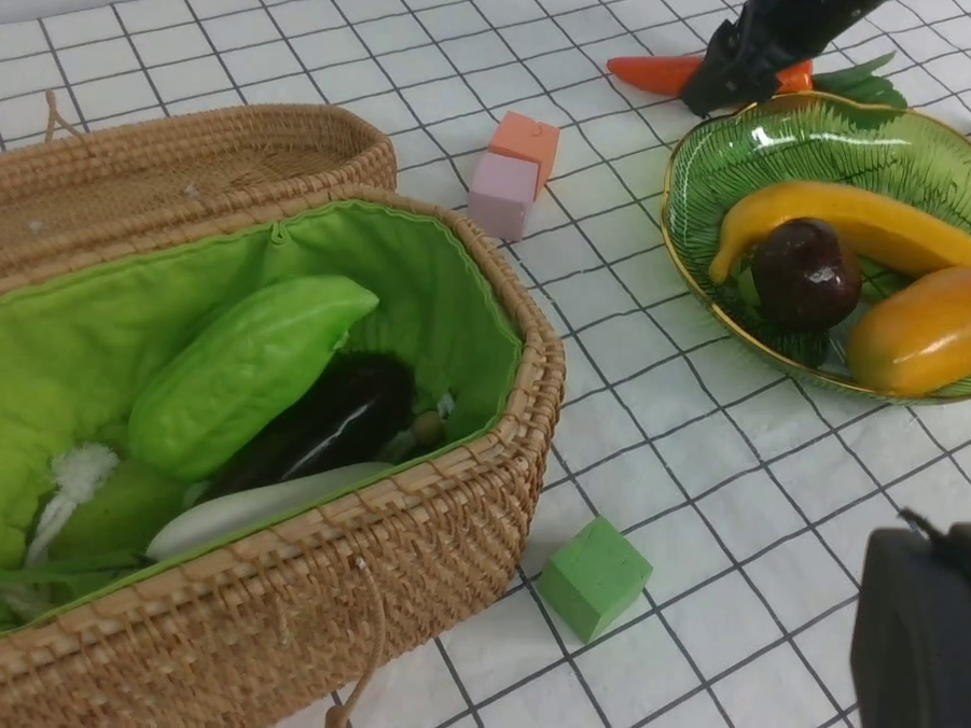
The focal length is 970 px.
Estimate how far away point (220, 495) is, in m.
0.416
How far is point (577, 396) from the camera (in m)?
0.538
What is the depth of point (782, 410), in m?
0.548
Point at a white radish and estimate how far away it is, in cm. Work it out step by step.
Position in the image: (254, 502)
Edges: (149, 545), (372, 462)
Span in pixels = √((372 - 149)² + (545 - 462)²) = 238 px
Real span ≈ 9.5 cm
Depth = focal length · real span / span in pixels = 970 · 9.5 / 238 = 38.7 cm
